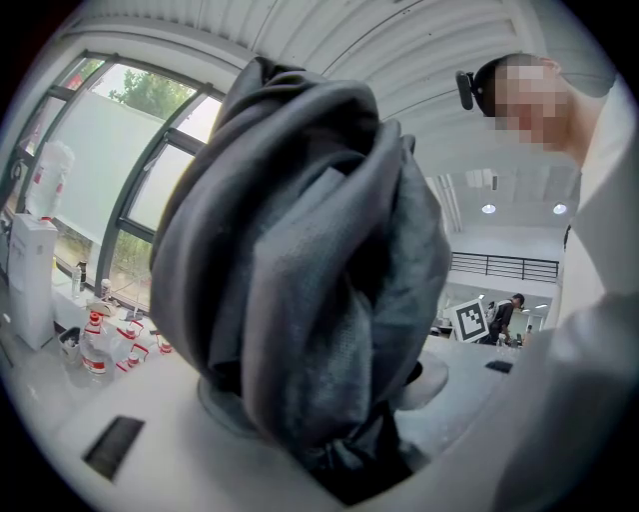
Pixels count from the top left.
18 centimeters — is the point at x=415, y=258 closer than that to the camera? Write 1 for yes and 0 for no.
1

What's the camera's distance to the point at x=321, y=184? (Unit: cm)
6.8 centimeters

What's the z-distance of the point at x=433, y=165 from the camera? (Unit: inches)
49.9 inches

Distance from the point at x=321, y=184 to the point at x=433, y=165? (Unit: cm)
194.4 centimeters

